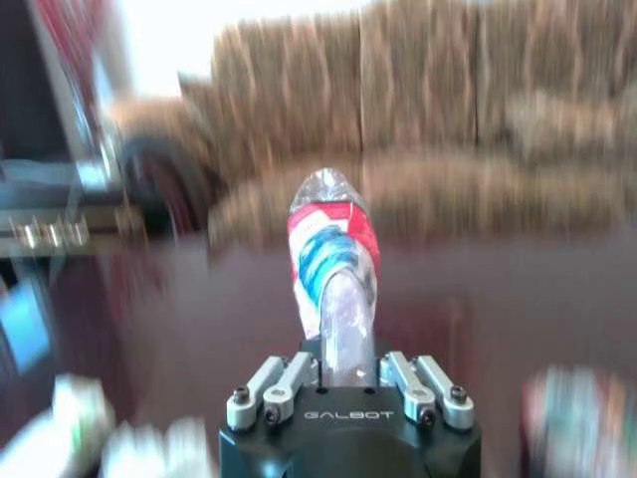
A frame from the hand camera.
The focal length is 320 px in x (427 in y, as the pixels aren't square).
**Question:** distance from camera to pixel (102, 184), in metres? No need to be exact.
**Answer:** 1.2

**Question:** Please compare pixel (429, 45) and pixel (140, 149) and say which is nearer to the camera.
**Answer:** pixel (140, 149)

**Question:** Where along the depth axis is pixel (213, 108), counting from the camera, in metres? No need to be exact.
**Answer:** 1.2

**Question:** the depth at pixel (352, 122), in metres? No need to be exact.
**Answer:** 1.5

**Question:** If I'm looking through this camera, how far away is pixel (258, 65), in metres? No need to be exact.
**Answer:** 1.5

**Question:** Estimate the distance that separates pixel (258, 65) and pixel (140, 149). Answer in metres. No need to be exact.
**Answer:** 0.7

